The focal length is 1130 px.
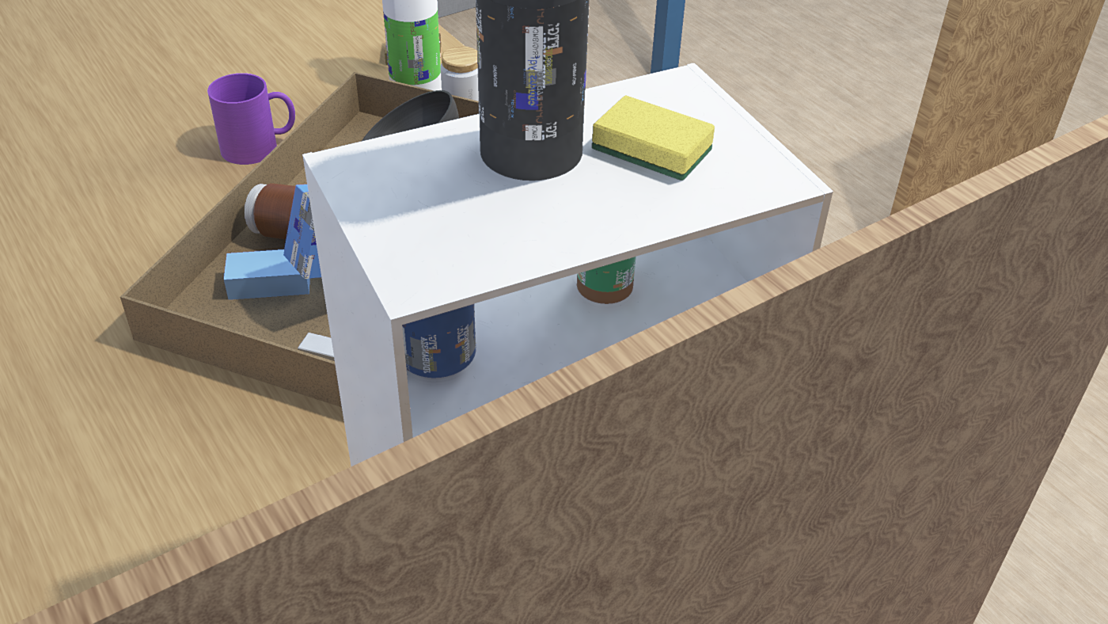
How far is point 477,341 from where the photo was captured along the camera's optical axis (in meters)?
1.023

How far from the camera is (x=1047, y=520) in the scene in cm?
219.1

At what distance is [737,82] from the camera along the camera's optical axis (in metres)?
3.374

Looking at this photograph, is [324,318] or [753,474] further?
[324,318]

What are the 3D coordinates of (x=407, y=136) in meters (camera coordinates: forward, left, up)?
(0.984, 0.128, 0.152)

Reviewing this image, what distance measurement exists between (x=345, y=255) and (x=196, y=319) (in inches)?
22.40

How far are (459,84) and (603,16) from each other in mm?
1994

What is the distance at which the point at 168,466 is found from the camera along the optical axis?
132.4 cm

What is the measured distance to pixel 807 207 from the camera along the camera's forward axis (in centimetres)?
96.3

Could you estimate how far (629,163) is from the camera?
0.961 meters

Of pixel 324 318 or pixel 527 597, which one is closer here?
pixel 527 597

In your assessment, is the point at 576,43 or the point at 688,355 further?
the point at 576,43

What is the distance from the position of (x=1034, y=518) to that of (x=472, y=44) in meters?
2.154

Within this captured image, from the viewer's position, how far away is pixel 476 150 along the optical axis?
97.0 centimetres

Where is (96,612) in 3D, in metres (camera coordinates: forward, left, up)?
(0.535, 0.216, -0.142)

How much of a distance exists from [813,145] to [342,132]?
5.522 feet

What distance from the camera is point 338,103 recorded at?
1.814 meters
